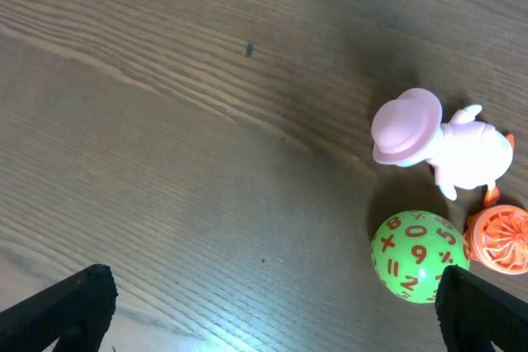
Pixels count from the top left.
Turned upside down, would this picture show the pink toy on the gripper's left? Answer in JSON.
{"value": "yes"}
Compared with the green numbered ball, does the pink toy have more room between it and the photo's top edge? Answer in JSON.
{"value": "no"}
